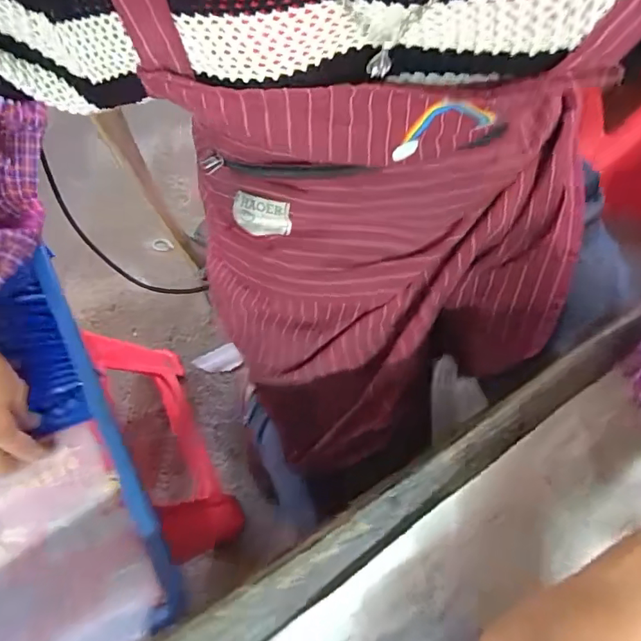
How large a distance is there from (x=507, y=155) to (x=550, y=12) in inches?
7.09

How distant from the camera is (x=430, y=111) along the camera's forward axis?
298mm

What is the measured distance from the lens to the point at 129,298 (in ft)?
3.166

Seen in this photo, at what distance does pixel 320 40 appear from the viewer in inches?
8.98

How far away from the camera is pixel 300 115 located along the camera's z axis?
1.051 ft

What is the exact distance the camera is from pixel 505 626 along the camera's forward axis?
0.255 meters

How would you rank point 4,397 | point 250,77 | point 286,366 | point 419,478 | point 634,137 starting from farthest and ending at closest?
point 634,137 > point 286,366 > point 4,397 > point 419,478 > point 250,77

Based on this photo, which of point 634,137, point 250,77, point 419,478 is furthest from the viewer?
point 634,137

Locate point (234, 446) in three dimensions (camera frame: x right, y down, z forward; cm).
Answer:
(-17.4, 23.7, 93.6)

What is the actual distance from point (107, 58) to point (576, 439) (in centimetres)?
34.6

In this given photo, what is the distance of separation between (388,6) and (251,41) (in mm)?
61

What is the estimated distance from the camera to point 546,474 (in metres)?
0.322

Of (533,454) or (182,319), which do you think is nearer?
(533,454)

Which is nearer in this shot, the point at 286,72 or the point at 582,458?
the point at 286,72

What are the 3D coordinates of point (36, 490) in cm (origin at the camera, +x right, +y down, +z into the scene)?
(-27.1, 16.1, 43.3)

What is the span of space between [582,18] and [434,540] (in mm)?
273

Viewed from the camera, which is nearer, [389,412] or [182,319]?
[389,412]

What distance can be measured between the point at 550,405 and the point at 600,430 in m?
0.029

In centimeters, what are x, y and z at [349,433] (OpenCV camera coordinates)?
(2.0, 9.8, 44.7)

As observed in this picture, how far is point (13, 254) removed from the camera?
366 millimetres

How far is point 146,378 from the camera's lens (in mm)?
885

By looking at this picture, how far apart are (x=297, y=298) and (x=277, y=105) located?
0.176 m

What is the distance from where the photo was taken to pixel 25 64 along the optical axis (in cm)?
26.1
